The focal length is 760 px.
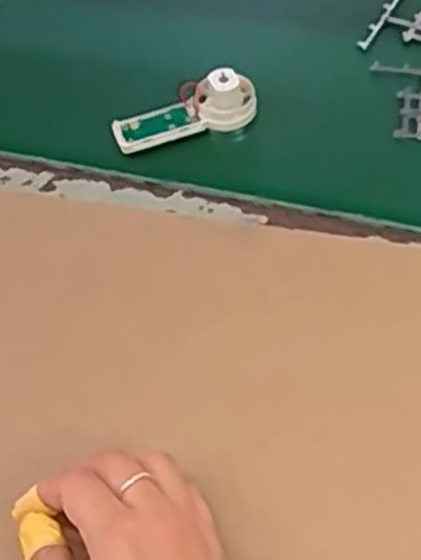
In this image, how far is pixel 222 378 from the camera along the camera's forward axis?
384mm

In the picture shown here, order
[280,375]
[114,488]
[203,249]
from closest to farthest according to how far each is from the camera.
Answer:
1. [114,488]
2. [280,375]
3. [203,249]

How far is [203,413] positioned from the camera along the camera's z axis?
0.38 m

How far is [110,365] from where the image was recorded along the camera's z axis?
1.322 ft

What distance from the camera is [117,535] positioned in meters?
0.29

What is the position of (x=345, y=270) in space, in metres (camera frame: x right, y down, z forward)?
(0.072, -0.005, 0.405)

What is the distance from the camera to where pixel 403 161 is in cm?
48.8

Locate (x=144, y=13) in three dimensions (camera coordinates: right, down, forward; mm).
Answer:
(-50, -201, 590)

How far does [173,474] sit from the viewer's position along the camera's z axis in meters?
0.34

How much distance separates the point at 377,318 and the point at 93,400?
15.4cm

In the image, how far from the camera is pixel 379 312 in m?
0.40

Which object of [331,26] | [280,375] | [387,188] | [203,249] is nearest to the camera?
[280,375]

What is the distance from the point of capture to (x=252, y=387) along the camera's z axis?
381 mm

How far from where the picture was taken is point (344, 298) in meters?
0.40

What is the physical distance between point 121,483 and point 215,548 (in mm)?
50

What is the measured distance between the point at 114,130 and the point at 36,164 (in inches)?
2.09

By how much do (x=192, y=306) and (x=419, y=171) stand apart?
0.596 ft

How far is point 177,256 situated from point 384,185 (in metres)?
0.15

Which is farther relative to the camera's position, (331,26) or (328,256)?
(331,26)

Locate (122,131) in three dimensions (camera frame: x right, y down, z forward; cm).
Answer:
(-5.6, -9.3, 48.8)

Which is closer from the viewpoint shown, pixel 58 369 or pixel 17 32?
pixel 58 369

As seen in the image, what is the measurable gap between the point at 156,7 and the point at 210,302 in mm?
290

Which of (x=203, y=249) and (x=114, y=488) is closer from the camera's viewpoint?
(x=114, y=488)
